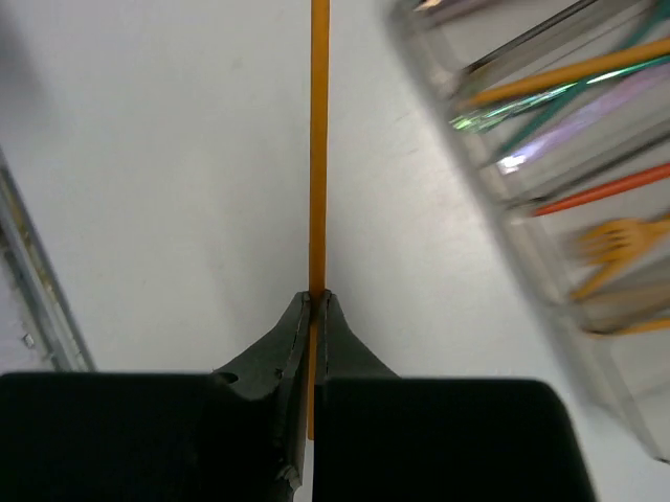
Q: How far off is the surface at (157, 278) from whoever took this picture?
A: Close to 31.1 cm.
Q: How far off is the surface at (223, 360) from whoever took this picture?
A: Close to 31.0 cm.
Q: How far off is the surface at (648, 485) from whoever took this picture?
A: Close to 27.6 cm.
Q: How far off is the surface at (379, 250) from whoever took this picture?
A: Close to 28.6 cm.
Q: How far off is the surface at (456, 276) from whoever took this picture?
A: Close to 28.0 cm.
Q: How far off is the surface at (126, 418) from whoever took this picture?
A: Close to 3.2 cm.
